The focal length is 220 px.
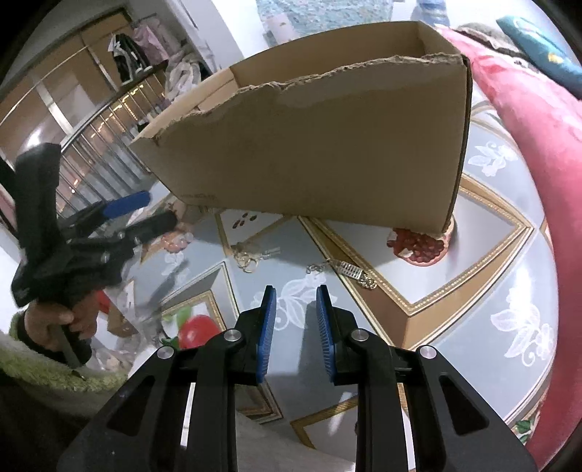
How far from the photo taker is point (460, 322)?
0.325ft

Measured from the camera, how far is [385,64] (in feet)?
0.20

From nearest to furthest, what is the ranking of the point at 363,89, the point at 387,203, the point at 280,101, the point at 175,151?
1. the point at 363,89
2. the point at 280,101
3. the point at 387,203
4. the point at 175,151

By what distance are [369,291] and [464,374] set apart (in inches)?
3.28

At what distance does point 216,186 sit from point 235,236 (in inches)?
2.02

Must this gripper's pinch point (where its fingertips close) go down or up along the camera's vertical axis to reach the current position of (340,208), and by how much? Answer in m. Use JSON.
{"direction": "up", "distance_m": 0.059}

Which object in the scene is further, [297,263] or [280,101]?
[297,263]

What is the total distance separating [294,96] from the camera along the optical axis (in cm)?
9.0

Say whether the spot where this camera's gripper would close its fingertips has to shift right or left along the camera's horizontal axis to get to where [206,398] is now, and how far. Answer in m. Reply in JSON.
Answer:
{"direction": "left", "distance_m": 0.026}

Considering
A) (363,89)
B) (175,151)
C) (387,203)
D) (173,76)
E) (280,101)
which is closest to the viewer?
(363,89)

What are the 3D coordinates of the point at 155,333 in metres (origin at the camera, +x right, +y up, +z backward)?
(-0.141, -0.094, -0.176)

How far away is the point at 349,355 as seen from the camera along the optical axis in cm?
7.1

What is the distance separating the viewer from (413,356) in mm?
66

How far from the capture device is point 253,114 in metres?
0.11

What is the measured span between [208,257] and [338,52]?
297 mm

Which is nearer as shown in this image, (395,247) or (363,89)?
(363,89)

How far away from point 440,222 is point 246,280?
0.489 ft

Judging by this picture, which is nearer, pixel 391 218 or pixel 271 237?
pixel 391 218

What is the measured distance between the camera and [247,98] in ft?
0.32

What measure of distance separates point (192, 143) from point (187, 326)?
15.0 cm

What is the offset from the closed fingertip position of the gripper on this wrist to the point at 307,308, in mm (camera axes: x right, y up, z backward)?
(6, -9, -13)

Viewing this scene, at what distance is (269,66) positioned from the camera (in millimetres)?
264

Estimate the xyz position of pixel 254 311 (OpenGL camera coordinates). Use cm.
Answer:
(-1.9, -3.2, -9.5)

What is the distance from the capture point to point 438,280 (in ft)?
0.39

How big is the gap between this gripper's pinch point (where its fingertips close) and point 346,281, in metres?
0.04

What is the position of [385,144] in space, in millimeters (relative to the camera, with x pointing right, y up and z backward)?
(43, 47, -97)

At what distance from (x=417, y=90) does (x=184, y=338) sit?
22.2 cm
